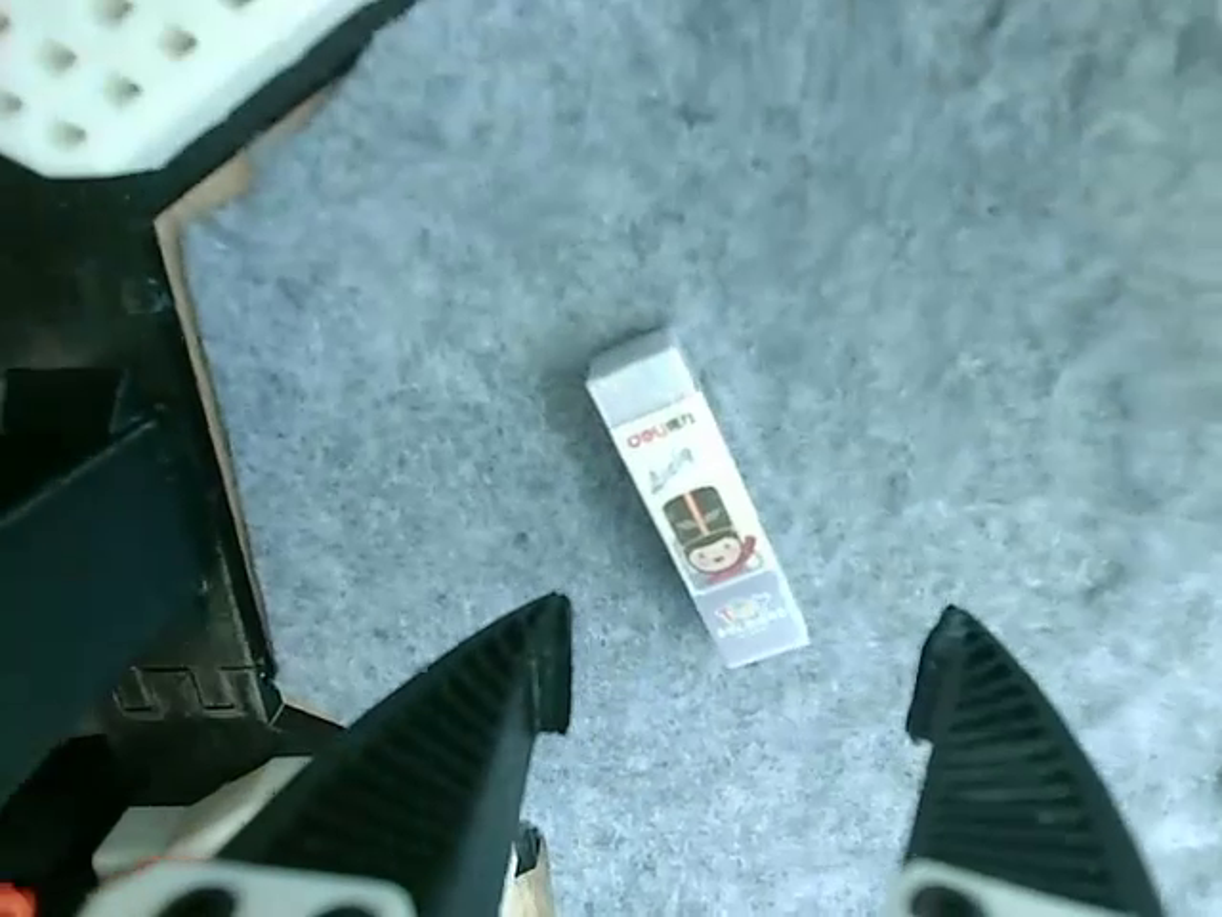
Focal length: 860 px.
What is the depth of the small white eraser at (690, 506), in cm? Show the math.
True size ≈ 1.7 cm
Opposite edges: (655, 524), (742, 481)
Size in pixels = √((742 − 655)² + (524 − 481)²) = 97 px
Depth = focal length × true size ÷ size in pixels = 860 × 1.7 ÷ 97 = 15.1 cm
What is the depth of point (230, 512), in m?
0.161
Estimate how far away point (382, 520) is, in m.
0.161
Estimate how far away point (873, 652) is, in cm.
17.1
